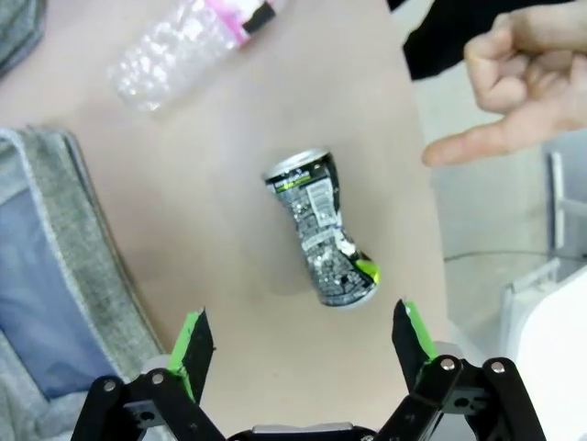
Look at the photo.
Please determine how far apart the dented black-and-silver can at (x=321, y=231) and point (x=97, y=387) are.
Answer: Approximately 16.7 centimeters
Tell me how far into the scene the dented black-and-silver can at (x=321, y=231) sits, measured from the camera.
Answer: Approximately 22.1 centimeters
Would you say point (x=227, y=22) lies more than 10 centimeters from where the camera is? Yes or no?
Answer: Yes
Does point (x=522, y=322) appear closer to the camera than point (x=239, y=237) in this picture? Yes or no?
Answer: No
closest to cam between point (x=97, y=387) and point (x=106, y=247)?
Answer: Point (x=97, y=387)
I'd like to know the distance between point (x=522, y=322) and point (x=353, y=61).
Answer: Approximately 36.6 centimeters
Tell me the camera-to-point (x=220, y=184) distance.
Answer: Approximately 24.8 centimeters
